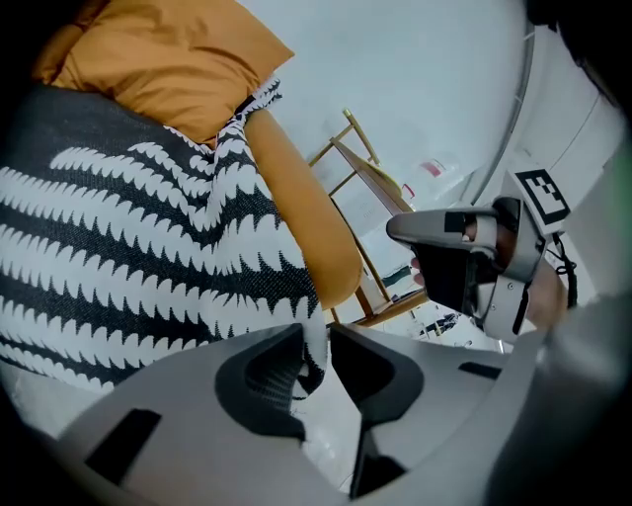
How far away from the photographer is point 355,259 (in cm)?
12.7

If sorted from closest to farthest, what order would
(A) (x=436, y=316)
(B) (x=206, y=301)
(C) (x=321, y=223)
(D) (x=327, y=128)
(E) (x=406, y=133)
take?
(C) (x=321, y=223), (B) (x=206, y=301), (D) (x=327, y=128), (E) (x=406, y=133), (A) (x=436, y=316)

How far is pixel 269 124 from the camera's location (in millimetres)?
272

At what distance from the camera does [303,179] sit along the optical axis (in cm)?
16.3

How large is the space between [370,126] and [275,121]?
54.9 centimetres

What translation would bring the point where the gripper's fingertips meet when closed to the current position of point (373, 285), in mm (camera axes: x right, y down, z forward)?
(235, 84, 483)

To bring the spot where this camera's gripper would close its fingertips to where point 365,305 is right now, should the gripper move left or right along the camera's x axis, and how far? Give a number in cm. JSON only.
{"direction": "right", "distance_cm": 11.7}

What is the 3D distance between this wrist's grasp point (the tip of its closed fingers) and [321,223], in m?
0.081

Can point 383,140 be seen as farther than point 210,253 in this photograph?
Yes

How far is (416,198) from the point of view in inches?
32.50

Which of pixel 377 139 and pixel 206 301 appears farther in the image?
pixel 377 139

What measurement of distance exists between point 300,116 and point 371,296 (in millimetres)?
730

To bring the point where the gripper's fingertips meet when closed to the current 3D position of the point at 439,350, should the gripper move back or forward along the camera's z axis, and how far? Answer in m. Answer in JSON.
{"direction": "back", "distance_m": 0.062}

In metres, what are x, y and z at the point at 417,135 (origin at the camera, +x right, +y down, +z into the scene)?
(0.640, -0.735, 0.688)

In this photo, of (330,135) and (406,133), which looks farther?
(406,133)

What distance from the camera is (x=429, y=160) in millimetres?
764

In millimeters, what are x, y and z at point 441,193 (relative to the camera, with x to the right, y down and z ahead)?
(829, -389, 769)

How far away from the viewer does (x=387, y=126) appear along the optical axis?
2.007 feet

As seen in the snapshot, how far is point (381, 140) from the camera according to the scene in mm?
682

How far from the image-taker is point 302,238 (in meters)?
0.121

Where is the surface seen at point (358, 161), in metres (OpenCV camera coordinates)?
(0.139, -0.292, 0.427)

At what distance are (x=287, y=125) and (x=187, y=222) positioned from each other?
0.597 metres

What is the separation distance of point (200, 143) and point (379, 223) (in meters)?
0.891

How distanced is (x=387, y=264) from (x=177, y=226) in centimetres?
167.9

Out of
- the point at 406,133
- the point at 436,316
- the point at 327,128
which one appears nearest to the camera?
the point at 327,128

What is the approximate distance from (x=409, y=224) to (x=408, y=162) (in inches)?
43.98

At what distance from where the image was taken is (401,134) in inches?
26.25
